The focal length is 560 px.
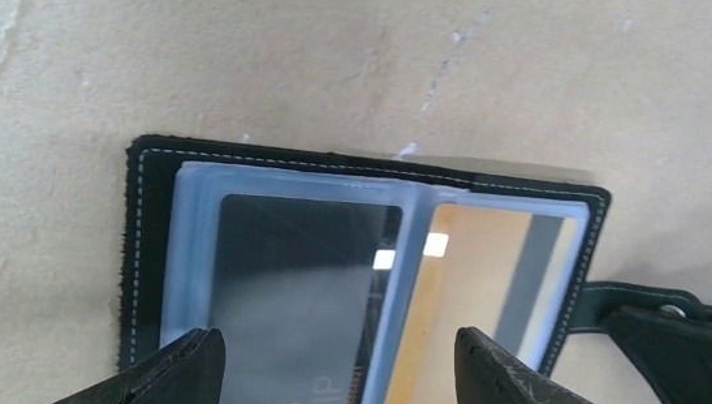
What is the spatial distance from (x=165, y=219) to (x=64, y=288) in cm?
3.4

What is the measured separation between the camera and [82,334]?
0.511 ft

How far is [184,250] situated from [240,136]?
0.113 ft

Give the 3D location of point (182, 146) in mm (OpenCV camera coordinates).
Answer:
(-45, -14, 147)

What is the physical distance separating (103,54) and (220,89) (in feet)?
0.093

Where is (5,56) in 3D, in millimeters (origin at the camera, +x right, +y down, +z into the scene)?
(-80, -33, 131)

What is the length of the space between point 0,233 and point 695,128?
23.3 cm

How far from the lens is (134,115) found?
14.3cm

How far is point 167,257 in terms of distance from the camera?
0.494 ft

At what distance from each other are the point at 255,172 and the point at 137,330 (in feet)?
0.185

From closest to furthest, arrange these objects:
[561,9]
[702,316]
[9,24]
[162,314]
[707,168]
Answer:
[9,24]
[162,314]
[561,9]
[702,316]
[707,168]

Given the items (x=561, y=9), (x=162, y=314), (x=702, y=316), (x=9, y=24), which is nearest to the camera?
(x=9, y=24)

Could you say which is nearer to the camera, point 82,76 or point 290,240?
point 82,76

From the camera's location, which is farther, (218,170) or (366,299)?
(366,299)

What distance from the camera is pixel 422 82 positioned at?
0.168m

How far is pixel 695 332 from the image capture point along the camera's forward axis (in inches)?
7.47

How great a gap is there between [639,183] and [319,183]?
0.130 m

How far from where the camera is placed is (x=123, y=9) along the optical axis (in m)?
0.136

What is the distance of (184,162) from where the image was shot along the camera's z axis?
146 millimetres

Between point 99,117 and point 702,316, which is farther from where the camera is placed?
point 702,316

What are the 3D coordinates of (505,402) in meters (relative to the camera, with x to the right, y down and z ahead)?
(0.026, 0.034, 0.093)

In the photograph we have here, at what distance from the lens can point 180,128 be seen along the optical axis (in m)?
0.148

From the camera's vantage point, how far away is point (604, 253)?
0.711 feet
